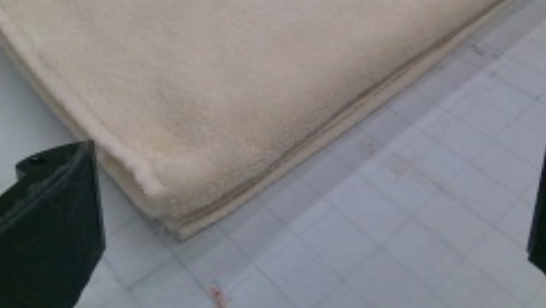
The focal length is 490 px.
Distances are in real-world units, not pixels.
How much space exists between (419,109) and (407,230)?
68mm

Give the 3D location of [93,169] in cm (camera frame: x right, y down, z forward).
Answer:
(-3.5, 0.3, 9.3)

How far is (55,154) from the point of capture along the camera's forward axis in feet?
0.299

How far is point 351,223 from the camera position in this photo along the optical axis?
189 mm

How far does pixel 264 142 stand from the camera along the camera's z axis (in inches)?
7.31

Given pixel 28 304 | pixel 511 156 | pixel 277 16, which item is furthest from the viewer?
pixel 277 16

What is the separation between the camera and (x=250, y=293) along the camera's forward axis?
17.0 centimetres

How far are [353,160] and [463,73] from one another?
0.280 ft

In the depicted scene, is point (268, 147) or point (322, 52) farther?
point (322, 52)

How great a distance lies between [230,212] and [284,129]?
3.9 centimetres

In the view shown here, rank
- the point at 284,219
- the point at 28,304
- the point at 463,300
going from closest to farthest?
the point at 28,304 → the point at 463,300 → the point at 284,219

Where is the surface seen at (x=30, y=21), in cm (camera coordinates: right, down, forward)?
(-11.4, -6.2, 22.5)

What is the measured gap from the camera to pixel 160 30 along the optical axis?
0.227 meters

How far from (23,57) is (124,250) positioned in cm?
10.1

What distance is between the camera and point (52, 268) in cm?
7.7

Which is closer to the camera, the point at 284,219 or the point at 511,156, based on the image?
the point at 284,219

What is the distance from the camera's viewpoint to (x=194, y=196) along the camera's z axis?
0.168m

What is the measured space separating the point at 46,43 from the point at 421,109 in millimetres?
175

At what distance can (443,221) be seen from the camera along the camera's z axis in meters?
0.190

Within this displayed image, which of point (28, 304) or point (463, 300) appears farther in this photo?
point (463, 300)

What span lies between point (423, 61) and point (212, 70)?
0.110 m

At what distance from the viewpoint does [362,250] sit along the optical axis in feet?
0.596

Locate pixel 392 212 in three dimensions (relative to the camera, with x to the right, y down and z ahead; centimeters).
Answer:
(4.7, 2.3, 19.3)
